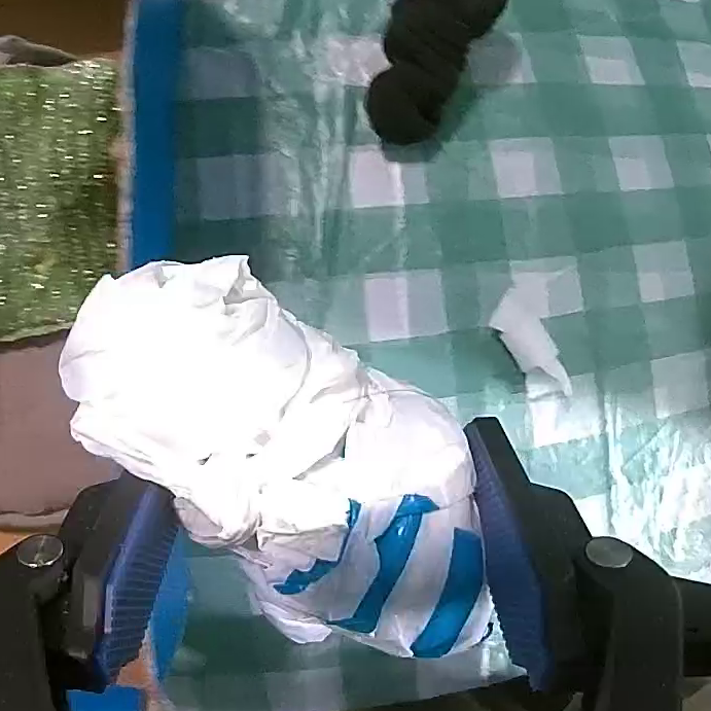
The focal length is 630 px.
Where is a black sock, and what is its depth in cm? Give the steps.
Pixel: (432, 55)
Opposite edges: (386, 25), (465, 69)
Size in the image = sqrt((465 - 386)^2 + (69 - 25)^2) = 90 px
True size: about 4.1 cm
Distance from the camera = focal length * true size / size in the image = 630 * 4.1 / 90 = 28.7 cm
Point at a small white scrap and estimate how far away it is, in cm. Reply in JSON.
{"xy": [530, 340], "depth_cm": 26.8}
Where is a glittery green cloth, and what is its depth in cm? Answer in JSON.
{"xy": [20, 200], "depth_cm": 22.1}
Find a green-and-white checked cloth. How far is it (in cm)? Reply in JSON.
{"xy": [633, 147], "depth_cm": 30.4}
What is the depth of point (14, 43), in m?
0.217
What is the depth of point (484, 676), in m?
0.252
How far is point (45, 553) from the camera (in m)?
0.075
